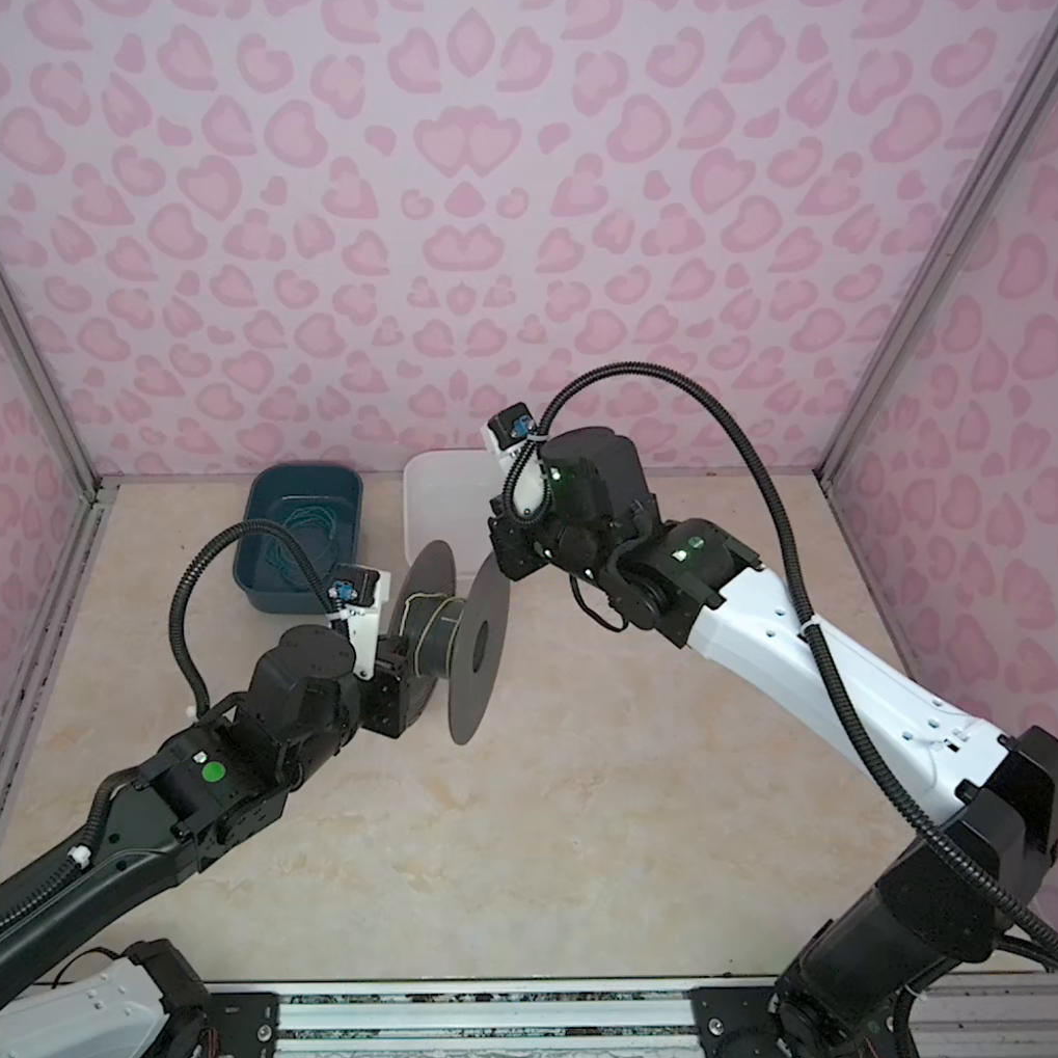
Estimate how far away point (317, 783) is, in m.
0.92
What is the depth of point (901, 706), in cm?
46.7
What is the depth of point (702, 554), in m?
0.55
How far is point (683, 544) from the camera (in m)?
0.55
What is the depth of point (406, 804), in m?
0.90
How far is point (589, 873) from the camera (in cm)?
85.3
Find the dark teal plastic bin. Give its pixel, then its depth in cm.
(283, 557), 109.2 cm
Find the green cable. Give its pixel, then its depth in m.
(277, 559), 1.110 m
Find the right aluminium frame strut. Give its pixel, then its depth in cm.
(913, 328), 103.5 cm
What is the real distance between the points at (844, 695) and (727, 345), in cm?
75.4
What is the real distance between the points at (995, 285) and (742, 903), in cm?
77.0
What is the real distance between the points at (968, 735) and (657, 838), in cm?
48.5
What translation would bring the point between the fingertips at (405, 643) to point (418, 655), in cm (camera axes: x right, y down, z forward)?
1.3, 1.5, 2.2
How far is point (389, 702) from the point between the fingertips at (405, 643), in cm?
10.7
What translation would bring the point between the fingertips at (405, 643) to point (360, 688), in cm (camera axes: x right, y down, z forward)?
-3.5, 2.4, -10.9
